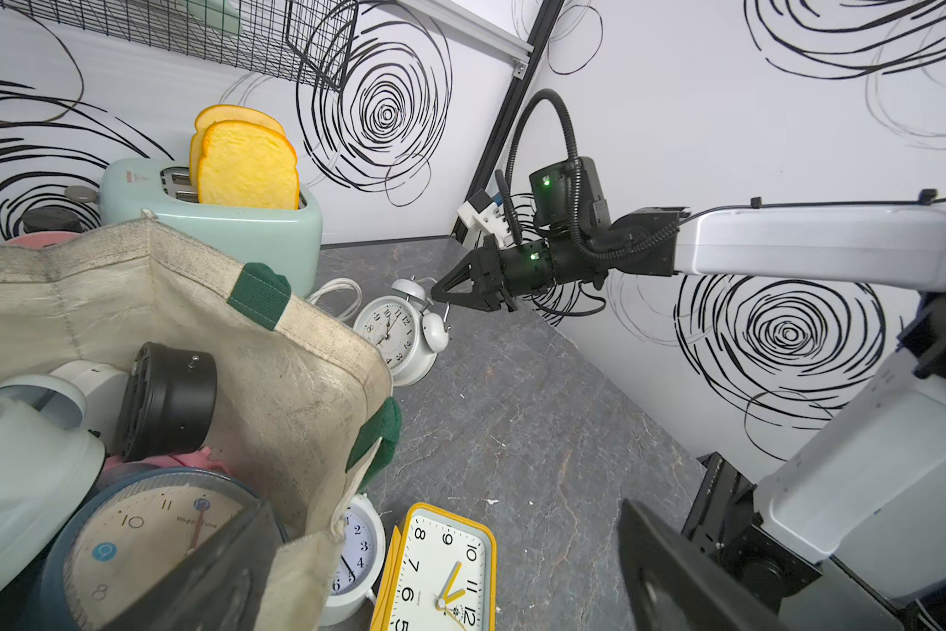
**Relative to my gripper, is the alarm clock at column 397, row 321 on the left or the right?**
left

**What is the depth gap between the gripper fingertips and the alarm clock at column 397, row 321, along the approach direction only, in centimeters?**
31.8 cm

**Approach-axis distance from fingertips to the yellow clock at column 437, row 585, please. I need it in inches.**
5.1 in

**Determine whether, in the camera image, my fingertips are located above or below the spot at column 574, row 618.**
above

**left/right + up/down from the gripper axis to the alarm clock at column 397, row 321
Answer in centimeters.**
left by 5.8 cm and down by 12.7 cm

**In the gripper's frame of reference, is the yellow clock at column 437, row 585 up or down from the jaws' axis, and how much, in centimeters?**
down by 27.9 cm

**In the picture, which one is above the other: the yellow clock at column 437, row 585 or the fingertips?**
the fingertips

